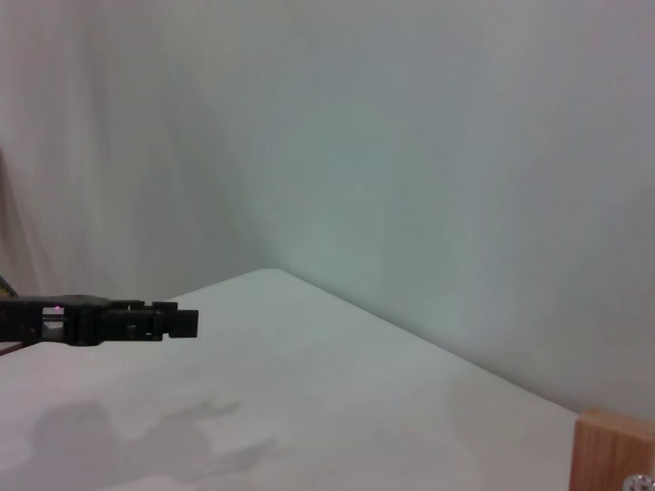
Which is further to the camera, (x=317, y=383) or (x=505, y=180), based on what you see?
(x=317, y=383)

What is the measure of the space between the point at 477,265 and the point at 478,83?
0.158 m

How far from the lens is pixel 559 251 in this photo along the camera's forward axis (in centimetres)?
48.4

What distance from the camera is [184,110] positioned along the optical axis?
88.4 centimetres

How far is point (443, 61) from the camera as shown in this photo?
518 mm

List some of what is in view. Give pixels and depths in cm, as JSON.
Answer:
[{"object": "stand", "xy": [614, 449], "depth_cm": 27.7}]

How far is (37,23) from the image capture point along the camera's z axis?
1.229 m

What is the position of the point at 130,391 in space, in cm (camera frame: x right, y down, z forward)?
(-18.4, 13.0, 56.3)

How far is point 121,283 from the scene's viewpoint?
1291 millimetres

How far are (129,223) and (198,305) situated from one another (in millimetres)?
505

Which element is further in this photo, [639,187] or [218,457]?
[218,457]

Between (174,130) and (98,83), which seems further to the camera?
(98,83)

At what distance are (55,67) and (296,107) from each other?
0.752 metres

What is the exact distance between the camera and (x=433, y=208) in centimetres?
57.3

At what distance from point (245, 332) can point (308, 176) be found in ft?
0.625

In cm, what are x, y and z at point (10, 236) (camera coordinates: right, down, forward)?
(-100.0, -3.2, 193.5)

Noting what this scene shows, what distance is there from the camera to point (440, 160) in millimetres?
550

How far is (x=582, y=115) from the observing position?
439mm
